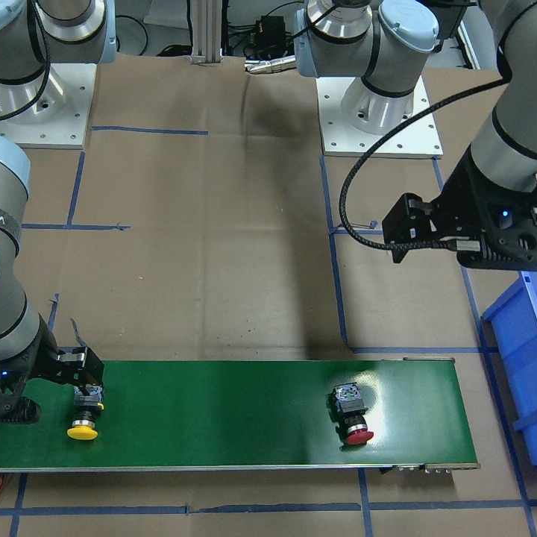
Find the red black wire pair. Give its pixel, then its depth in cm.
(1, 478), 73.3 cm
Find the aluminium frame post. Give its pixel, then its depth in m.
(206, 16), 1.090 m
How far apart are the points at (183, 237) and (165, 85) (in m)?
0.413
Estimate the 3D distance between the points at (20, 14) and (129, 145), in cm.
29.1
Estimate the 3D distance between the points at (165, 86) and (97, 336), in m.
0.606
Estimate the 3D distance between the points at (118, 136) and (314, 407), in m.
0.682
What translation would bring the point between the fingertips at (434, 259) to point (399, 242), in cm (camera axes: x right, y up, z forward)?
-5.4, 1.7, -4.4
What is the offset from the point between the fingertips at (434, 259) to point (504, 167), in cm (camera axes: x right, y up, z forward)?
-1.2, 6.9, -18.5
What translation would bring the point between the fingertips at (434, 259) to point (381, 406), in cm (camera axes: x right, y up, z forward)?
-2.1, -20.9, 15.0
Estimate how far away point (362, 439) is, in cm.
70.5
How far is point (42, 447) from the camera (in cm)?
70.0
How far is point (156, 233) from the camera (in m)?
0.964
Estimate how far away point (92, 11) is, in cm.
87.5
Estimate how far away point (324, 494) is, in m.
0.754
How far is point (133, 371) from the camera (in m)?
0.761
